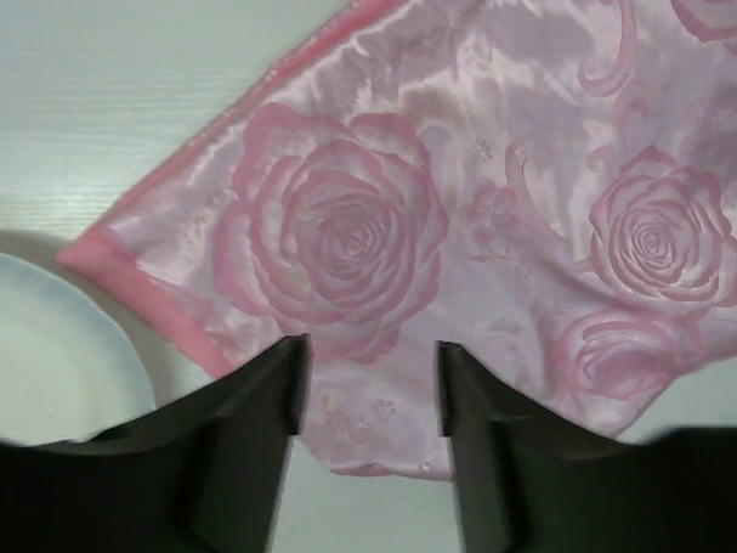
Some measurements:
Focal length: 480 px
<question>Compute the lateral displacement of the cloth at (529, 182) from the center of the fingertips. Measure in cm. No need to be exact.</question>
<answer>Right: 10 centimeters</answer>
<question>Test item: indicate whether the plate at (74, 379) is located left or right of the gripper.</question>
<answer>Left</answer>
<question>From the fingertips, how far forward (along the gripper axis) is the cloth (cm)? No need to be exact.</question>
<answer>19 centimeters</answer>
<question>I need the approach-axis distance from the fingertips to the plate. Measure in cm. No need to be exact.</question>
<answer>7 centimeters</answer>
